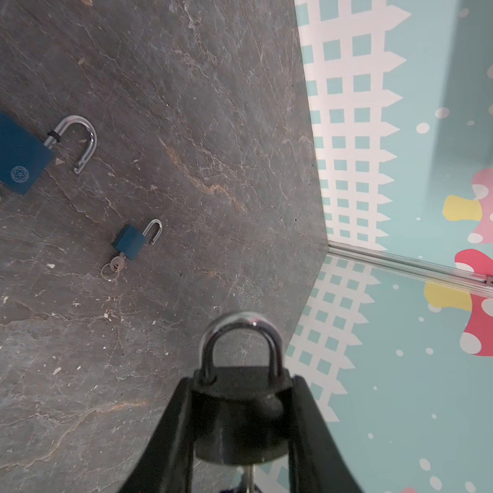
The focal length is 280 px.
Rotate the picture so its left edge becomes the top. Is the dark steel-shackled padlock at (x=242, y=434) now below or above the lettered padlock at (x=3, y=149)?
Below

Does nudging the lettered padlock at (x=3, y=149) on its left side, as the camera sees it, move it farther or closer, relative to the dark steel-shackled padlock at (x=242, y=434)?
Closer

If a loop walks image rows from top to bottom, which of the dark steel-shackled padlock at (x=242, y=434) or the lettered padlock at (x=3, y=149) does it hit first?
The lettered padlock

